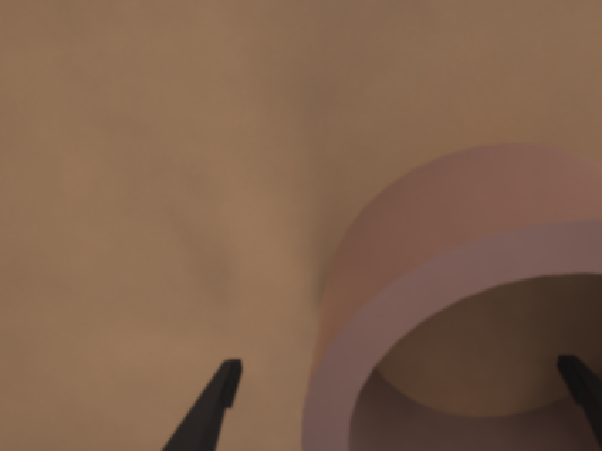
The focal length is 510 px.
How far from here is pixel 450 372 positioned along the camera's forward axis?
143mm

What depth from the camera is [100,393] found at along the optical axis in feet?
0.533

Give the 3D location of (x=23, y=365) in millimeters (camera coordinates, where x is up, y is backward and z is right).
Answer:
(-43, -162, -84)

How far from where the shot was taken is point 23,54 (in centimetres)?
12.4

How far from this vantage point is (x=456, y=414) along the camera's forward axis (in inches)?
5.84

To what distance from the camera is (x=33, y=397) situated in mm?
167

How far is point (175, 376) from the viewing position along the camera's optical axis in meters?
0.156

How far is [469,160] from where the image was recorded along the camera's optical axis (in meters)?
0.109

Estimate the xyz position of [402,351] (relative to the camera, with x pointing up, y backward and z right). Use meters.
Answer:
(-0.036, -0.142, 0.030)

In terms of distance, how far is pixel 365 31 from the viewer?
0.364 feet

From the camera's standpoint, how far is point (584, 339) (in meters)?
0.133

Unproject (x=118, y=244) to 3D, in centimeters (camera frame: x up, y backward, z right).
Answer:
(-0.5, -14.0, -4.8)
